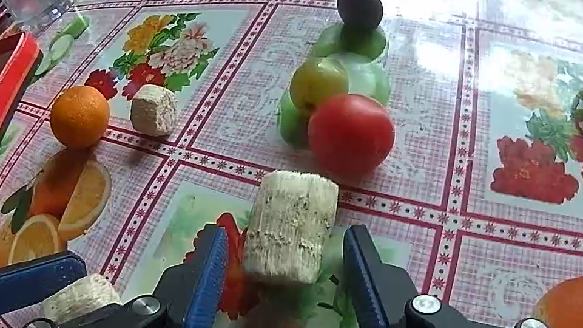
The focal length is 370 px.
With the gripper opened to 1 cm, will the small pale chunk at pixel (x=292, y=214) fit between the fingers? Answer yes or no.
No
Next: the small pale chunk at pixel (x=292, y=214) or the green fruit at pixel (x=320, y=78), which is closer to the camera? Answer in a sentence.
The nearer to the camera, of the small pale chunk at pixel (x=292, y=214) and the green fruit at pixel (x=320, y=78), is the small pale chunk.
